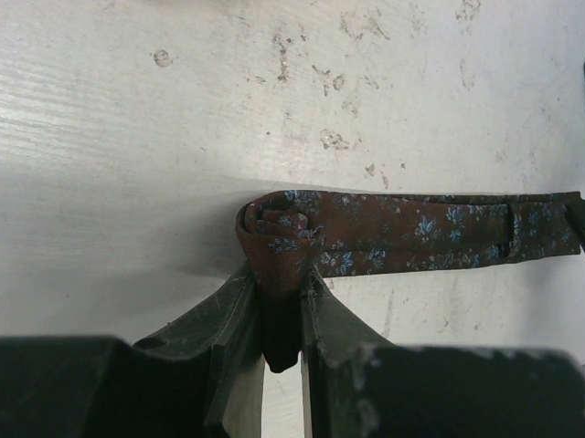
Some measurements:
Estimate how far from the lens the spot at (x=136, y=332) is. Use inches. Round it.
about 6 inches
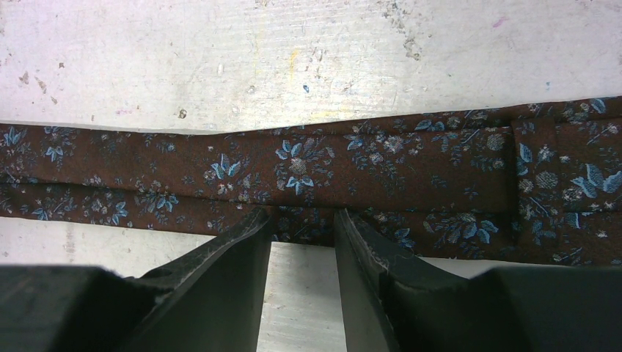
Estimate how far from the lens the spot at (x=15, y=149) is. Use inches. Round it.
about 8 inches
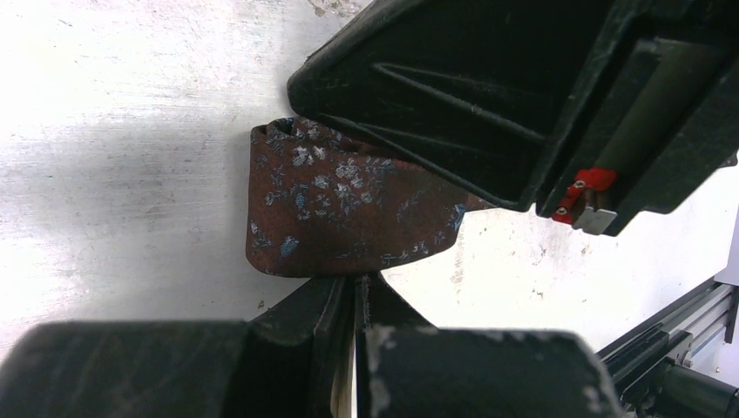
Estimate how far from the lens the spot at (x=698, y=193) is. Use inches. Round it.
about 16 inches
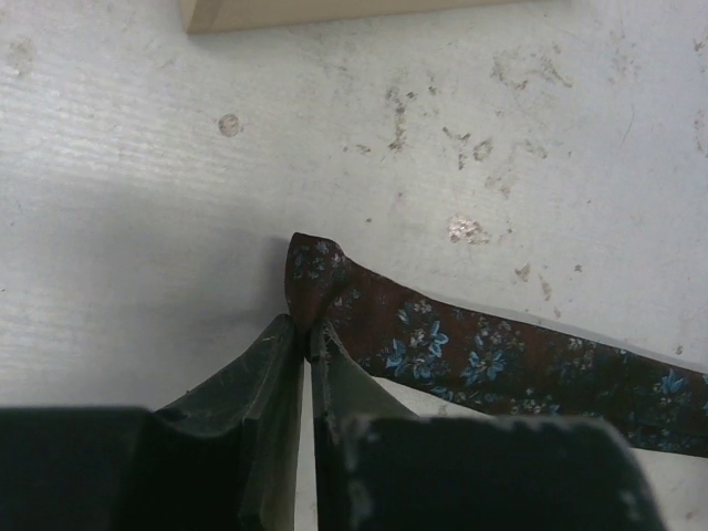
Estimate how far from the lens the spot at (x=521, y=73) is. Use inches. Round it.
about 8 inches
